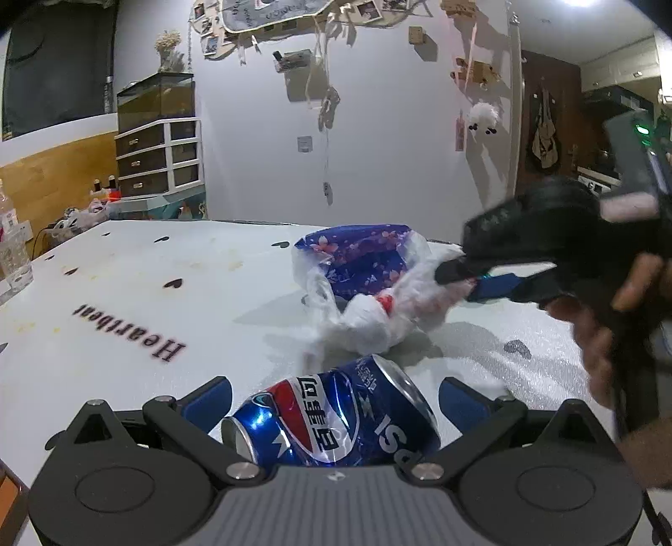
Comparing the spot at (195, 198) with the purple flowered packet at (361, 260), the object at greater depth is the spot at (195, 198).
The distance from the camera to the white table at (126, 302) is 33.0cm.
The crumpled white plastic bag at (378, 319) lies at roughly 22.7cm from the camera.
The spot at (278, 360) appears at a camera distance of 24.7cm.
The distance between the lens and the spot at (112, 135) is 108.0cm.
